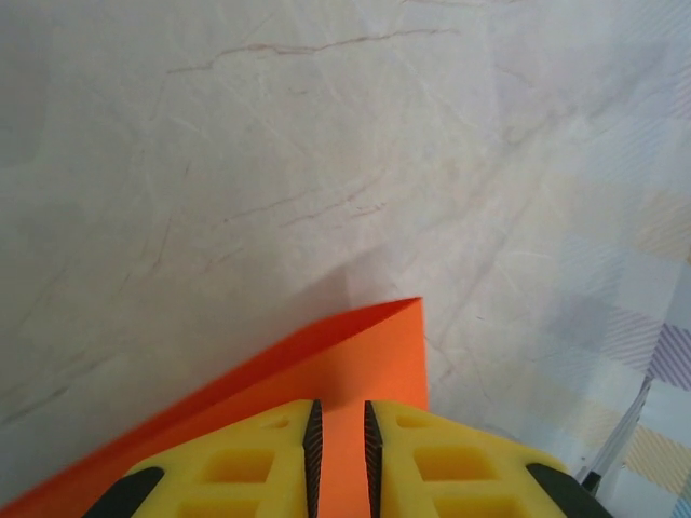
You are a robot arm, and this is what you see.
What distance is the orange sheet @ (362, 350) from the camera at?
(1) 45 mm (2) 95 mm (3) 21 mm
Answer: (2)
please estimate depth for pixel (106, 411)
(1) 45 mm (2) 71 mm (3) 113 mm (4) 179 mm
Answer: (2)
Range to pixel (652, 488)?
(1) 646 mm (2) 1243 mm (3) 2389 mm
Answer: (1)
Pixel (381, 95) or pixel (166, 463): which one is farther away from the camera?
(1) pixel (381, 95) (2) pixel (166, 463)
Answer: (1)
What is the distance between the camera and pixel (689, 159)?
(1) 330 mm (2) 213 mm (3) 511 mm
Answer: (1)
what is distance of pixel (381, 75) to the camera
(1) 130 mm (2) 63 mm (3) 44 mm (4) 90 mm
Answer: (4)
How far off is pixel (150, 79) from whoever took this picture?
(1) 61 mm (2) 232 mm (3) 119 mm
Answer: (1)
